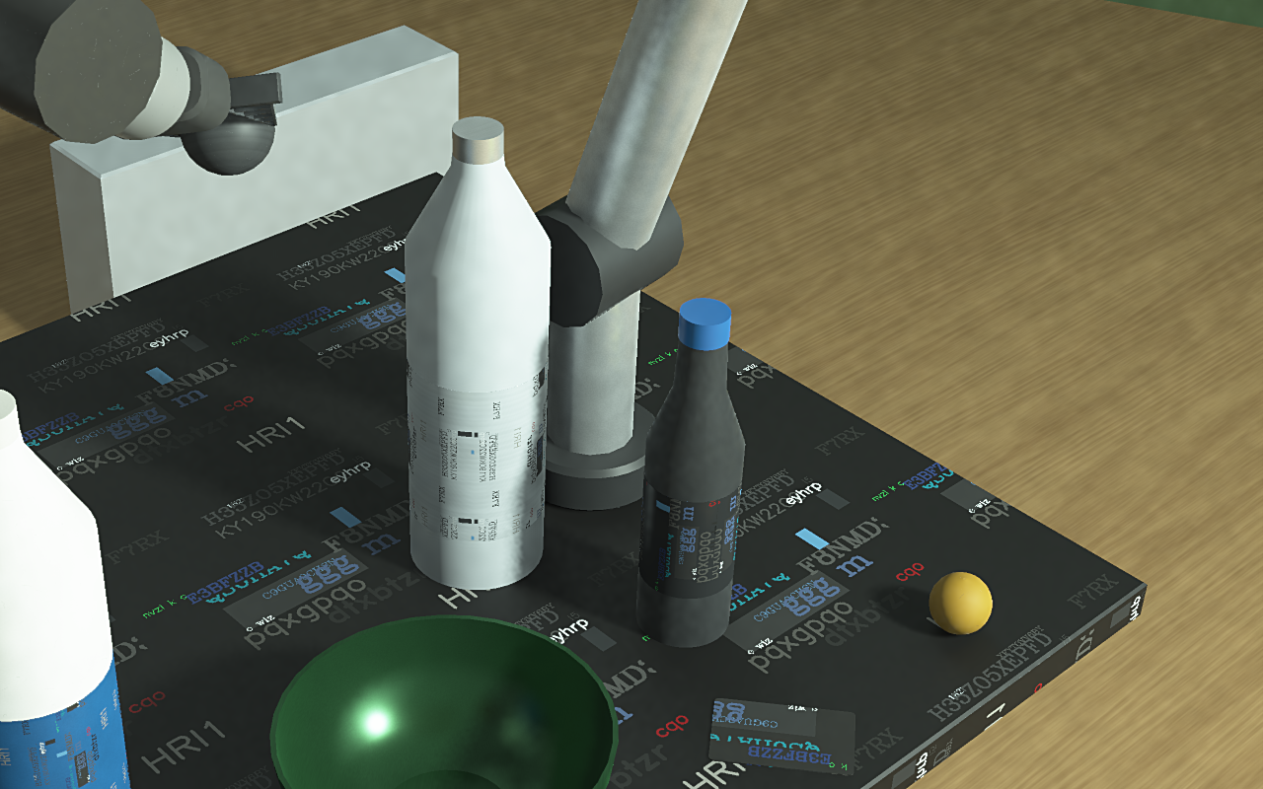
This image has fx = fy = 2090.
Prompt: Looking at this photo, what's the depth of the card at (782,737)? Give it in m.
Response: 1.25 meters

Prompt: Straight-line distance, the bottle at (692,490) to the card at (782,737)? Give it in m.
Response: 0.16 meters

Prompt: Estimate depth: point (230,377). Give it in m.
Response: 1.54 meters

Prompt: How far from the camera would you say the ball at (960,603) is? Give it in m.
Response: 1.31 meters

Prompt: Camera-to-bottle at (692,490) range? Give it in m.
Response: 1.24 meters

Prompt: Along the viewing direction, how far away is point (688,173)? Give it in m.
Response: 3.47 meters

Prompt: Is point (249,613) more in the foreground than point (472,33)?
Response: yes

